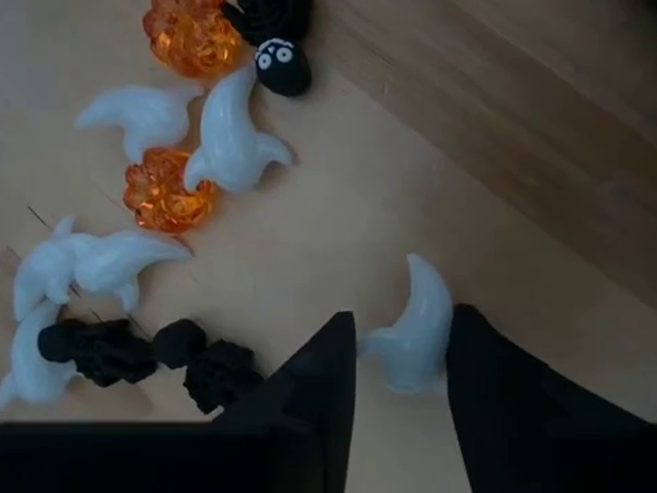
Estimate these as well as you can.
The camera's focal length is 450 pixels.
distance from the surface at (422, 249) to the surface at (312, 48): 5.5 centimeters.
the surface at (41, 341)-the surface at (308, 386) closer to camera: The surface at (308, 386).
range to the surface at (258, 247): 11.9 centimeters.
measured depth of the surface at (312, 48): 10.8 centimeters.
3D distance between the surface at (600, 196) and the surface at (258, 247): 8.2 centimeters.
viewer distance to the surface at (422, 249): 10.6 centimeters.
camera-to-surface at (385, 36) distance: 10.2 centimeters.
